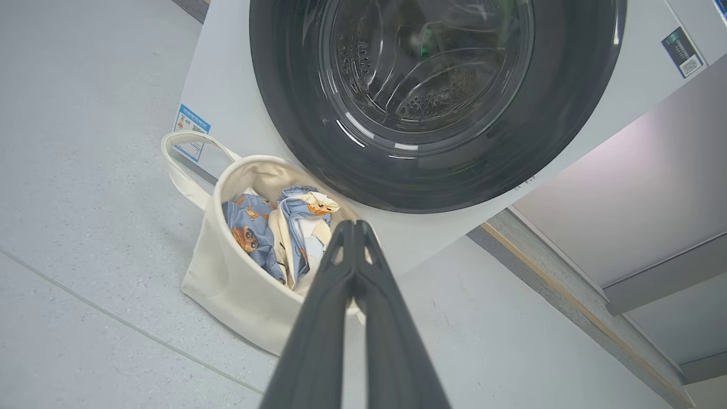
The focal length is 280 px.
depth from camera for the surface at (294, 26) 39.9 cm.
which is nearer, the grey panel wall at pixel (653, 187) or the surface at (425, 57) The surface at (425, 57).
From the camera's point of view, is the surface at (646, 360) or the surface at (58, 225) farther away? The surface at (646, 360).
